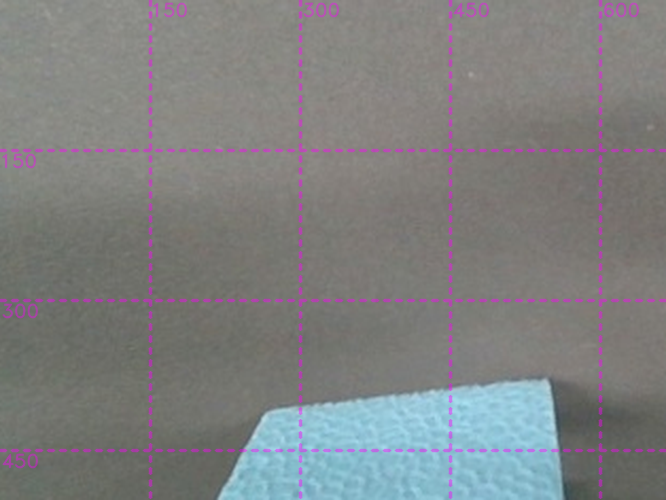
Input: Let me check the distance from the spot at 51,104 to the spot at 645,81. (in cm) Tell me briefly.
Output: The distance is about 11 centimetres.
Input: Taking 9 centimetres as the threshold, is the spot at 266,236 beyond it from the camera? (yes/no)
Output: yes
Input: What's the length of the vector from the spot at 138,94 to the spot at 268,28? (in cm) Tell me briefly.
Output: Approximately 3 centimetres.
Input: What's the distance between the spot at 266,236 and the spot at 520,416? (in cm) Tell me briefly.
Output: Roughly 6 centimetres in a straight line.
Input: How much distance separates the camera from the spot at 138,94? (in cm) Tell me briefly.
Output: About 16 centimetres.
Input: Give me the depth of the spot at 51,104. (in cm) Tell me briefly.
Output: Depth: 16 centimetres.
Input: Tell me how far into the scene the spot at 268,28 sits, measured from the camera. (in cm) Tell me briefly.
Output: That's 15 centimetres.
